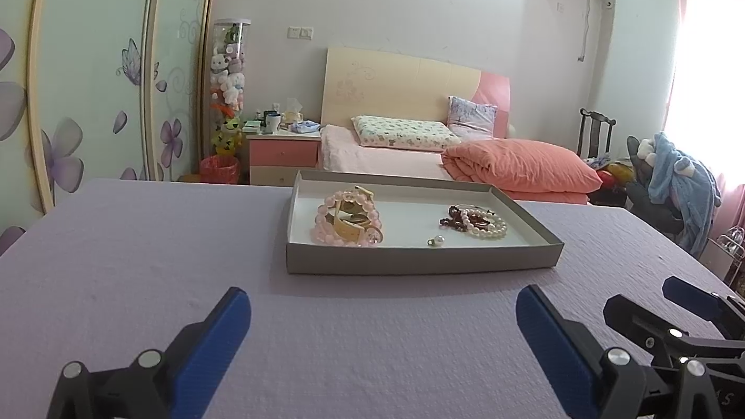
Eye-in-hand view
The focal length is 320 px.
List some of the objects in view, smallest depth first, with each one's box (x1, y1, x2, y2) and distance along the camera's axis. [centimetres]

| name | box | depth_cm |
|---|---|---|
| pink bead bracelet | [313, 187, 384, 247] | 36.8 |
| white pearl bracelet | [457, 205, 508, 240] | 45.1 |
| shallow gray tray | [286, 170, 563, 275] | 47.3 |
| folded pink quilt | [441, 139, 601, 201] | 129.2 |
| red trash bin | [200, 155, 240, 184] | 172.1 |
| white patterned pillow | [351, 115, 461, 152] | 188.0 |
| bed | [319, 47, 588, 204] | 212.0 |
| white patterned pillow | [447, 96, 498, 142] | 228.4 |

